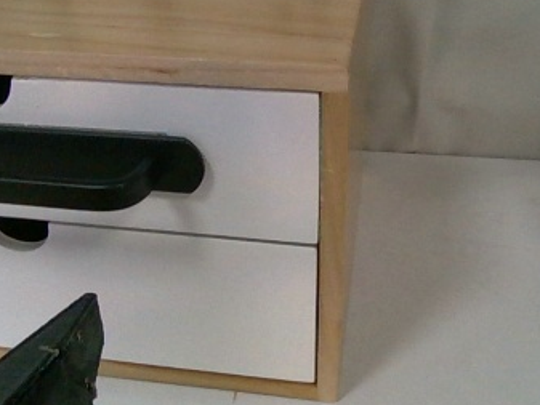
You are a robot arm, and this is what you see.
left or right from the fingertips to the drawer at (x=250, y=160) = Left
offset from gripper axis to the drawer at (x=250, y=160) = Left 3.0cm; down 7.0cm
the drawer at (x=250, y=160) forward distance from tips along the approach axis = 17.0cm
